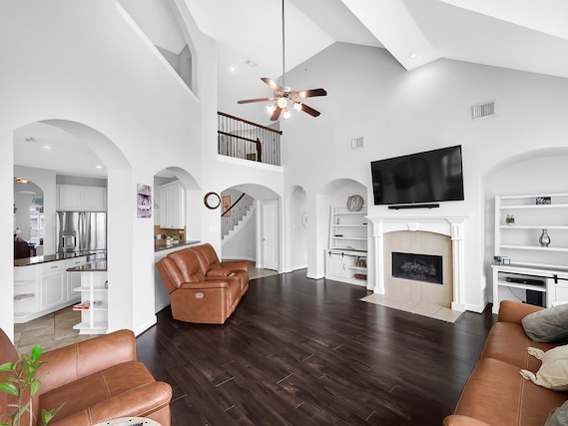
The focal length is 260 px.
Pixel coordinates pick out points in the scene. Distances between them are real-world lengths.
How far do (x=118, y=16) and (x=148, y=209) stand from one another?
2.32 m

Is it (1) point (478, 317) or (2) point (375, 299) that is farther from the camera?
(2) point (375, 299)

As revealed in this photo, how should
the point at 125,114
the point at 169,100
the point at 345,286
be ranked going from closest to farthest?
the point at 125,114
the point at 169,100
the point at 345,286

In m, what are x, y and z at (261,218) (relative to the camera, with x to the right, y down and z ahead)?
(-0.66, 0.18, 7.89)

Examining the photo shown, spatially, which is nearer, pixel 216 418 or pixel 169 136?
pixel 216 418

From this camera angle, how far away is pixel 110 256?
11.5ft

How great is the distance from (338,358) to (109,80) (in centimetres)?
401

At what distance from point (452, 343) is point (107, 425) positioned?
343cm

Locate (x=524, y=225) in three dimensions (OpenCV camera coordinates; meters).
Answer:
(3.71, 0.20, 3.91)

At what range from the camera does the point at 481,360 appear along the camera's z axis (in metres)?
1.86

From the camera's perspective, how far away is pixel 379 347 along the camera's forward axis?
3.04 meters

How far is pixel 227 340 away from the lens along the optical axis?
3.30m

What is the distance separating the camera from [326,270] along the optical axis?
6399 millimetres

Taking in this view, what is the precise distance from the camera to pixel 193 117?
5116 mm

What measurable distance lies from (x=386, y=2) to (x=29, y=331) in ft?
20.3

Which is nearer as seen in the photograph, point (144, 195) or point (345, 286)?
point (144, 195)

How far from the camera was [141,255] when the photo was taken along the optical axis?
3.69 metres

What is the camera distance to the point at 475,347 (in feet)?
9.76

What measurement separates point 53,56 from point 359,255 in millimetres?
5634

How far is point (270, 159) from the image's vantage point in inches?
305

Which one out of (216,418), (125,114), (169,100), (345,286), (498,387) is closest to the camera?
(498,387)

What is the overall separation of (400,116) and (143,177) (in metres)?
4.53

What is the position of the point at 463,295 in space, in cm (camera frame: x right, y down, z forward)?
(293, 135, 418)
